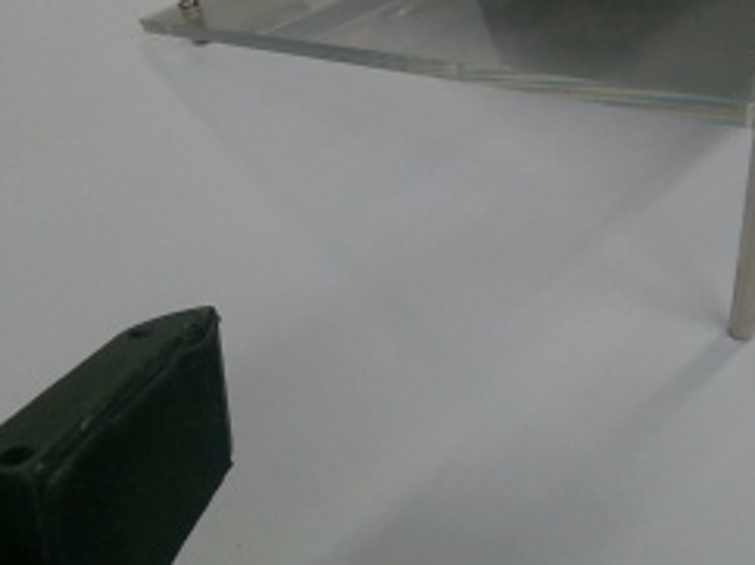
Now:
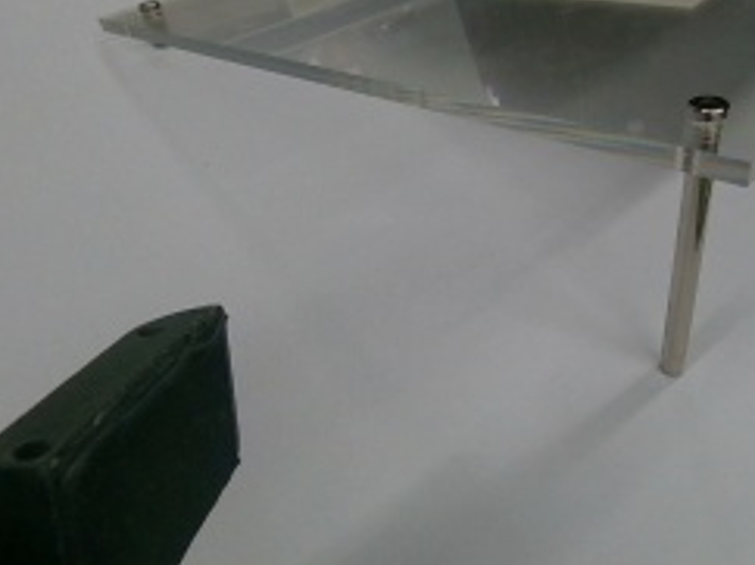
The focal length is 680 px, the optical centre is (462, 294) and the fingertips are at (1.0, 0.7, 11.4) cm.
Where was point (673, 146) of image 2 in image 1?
[744, 103]
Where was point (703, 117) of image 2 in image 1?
out of view
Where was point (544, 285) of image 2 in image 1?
[605, 256]
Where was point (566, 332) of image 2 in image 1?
[630, 301]
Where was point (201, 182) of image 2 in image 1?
[254, 173]
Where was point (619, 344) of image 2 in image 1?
[685, 311]
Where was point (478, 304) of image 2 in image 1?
[541, 278]
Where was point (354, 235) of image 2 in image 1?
[410, 216]
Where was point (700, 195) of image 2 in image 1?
out of view
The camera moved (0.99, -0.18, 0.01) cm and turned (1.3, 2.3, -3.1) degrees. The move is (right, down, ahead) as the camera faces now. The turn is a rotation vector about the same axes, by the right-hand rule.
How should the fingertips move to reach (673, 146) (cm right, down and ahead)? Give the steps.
Same point in image 1: (744, 103)
Lens distortion: small
Corrected for the turn = (744, 103) rotated by (-1.3, -2.3, 3.1) degrees = (720, 137)
Parallax in x = 720 - 673 = 47 px
Pixels from centre = 720 - 462 = 258 px
Depth = (focal length · move right - pixels from centre · move ahead) / parallax = (680 · 0.99 - 258 · 0.01) / 47 = (673.2 - 2.58) / 47 = 670.62 / 47 = 14.3 cm
Right of the camera = (x - centre x) · depth / focal length = (673 - 462) · 14.3 / 680 = 4.4 cm
Down from the camera = (y - centre y) · depth / focal length = (146 - 294) · 14.3 / 680 = -3.1 cm
Offset = (right, down, depth) - fingertips = (4.4, -3.1, 14.3) - (1.0, 0.7, 11.4) = (3.4, -3.8, 2.9) cm
Between the fingers? no
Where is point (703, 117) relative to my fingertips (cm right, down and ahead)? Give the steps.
Same point in image 1: out of view, so can't triangulate
Depth ≈ 13.3 cm
Right of the camera = (x - centre x) · depth / focal length = (703 - 462) · 13.3 / 680 = 4.7 cm
Down from the camera = (y - centre y) · depth / focal length = (117 - 294) · 13.3 / 680 = -3.5 cm
Offset = (right, down, depth) - fingertips = (4.7, -3.5, 13.3) - (1.0, 0.7, 11.4) = (3.7, -4.2, 1.9) cm
Between the fingers? no
